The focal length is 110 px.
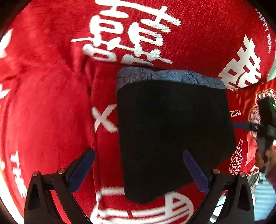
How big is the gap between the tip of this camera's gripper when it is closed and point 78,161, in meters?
0.075

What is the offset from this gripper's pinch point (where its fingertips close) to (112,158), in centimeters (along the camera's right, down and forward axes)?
(-4.7, 4.1, 4.9)

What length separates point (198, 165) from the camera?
73 millimetres

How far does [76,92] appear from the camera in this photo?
7.02 inches

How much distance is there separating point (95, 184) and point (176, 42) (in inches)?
11.97

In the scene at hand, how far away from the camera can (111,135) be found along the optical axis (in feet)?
0.623

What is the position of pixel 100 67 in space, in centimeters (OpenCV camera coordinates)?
(-7.9, -10.3, 19.4)

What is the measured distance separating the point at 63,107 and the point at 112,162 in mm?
139

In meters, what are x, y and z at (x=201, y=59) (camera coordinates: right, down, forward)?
(0.145, -0.135, 0.190)

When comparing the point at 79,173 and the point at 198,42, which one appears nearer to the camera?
the point at 79,173

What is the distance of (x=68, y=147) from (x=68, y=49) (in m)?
0.172

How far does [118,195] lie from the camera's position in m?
0.159

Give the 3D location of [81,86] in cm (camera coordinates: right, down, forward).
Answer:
(-11.5, -6.2, 18.3)

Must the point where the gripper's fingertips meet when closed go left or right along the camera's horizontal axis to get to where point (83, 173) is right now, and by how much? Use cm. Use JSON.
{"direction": "left", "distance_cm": 5.2}

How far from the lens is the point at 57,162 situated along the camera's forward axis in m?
0.136

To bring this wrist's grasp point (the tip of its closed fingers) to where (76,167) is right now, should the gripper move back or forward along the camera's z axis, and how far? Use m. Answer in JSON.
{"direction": "back", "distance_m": 0.057}

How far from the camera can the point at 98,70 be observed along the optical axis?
19.5cm

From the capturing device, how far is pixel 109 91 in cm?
20.2

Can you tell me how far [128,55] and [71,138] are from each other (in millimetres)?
183

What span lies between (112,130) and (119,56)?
0.136 metres

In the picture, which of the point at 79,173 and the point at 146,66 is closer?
the point at 79,173

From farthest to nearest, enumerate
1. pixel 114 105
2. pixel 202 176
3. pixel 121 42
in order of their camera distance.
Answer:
pixel 114 105 → pixel 121 42 → pixel 202 176

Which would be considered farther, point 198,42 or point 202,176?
point 198,42

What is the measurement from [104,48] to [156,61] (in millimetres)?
104

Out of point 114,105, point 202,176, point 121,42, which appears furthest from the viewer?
point 114,105

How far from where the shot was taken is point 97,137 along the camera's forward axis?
185 mm

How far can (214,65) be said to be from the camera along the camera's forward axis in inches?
8.17
